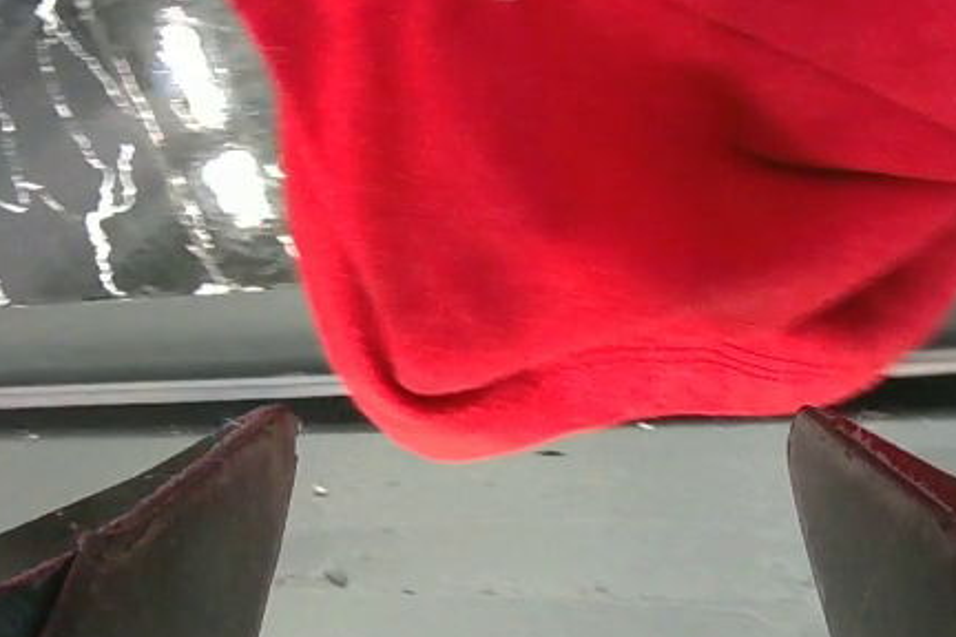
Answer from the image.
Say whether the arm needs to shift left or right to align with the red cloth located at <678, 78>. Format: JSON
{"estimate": "right"}

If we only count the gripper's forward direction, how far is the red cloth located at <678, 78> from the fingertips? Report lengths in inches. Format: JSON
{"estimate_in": 1.4}

